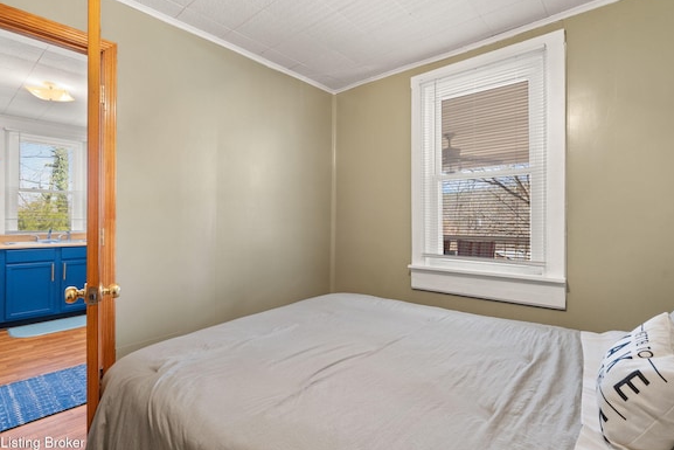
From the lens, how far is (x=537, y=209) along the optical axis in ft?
7.78

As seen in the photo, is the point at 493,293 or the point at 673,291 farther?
the point at 493,293

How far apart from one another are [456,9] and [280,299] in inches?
102

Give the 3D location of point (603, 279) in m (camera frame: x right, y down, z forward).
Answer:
(1.64, 0.34, 2.13)

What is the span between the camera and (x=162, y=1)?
2039 millimetres

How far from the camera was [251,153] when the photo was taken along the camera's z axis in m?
2.75

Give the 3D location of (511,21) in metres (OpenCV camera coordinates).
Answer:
(1.19, -1.40, 2.31)

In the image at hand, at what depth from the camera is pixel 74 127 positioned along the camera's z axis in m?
4.85

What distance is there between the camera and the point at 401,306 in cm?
237

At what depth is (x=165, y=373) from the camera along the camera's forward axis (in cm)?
129

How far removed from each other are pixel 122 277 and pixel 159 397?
3.78 feet

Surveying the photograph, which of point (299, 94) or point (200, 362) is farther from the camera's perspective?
point (299, 94)

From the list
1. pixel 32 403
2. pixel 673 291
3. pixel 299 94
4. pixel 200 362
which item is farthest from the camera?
pixel 299 94

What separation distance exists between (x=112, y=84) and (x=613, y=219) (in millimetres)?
3121

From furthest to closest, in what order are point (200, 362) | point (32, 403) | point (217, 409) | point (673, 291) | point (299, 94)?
1. point (299, 94)
2. point (32, 403)
3. point (673, 291)
4. point (200, 362)
5. point (217, 409)

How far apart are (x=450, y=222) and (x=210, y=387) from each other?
221 centimetres

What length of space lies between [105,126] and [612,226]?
10.1ft

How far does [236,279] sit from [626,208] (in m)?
2.66

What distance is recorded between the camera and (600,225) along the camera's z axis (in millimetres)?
2128

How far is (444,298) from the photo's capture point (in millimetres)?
2765

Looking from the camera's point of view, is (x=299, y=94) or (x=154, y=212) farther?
(x=299, y=94)

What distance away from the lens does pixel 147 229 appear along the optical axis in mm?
2146

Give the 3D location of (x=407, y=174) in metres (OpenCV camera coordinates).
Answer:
(0.61, -0.45, 2.97)
